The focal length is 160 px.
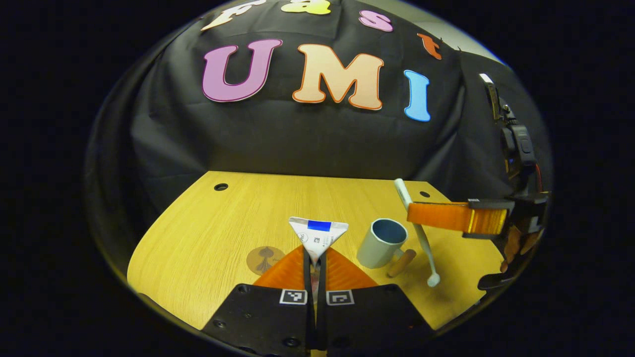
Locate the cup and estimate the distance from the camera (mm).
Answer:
(380,243), 227 mm

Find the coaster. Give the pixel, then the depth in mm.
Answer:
(265,259), 281 mm

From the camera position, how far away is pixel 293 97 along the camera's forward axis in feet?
1.534

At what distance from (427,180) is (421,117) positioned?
383mm

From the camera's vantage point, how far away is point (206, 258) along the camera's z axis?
0.790 feet

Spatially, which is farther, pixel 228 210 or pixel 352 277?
pixel 228 210

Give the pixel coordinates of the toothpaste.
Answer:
(318, 236)

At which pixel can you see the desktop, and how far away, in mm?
[208,233], 308 mm

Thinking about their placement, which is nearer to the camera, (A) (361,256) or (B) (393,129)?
(A) (361,256)

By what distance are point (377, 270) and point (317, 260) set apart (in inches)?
9.59

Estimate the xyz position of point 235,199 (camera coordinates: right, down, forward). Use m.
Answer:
(-0.258, 0.063, 0.457)

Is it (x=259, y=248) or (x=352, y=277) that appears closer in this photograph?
(x=352, y=277)

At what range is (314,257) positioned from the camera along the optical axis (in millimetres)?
116

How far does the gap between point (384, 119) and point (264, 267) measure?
656 mm

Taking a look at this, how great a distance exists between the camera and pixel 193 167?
545 mm

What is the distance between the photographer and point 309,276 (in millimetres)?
88

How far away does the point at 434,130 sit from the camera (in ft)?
1.832

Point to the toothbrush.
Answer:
(419, 233)

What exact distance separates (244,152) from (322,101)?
0.365m

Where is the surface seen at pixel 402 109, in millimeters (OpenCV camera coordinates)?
(347, -333, 508)

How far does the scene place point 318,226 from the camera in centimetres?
14.1

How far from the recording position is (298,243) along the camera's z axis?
0.335 m
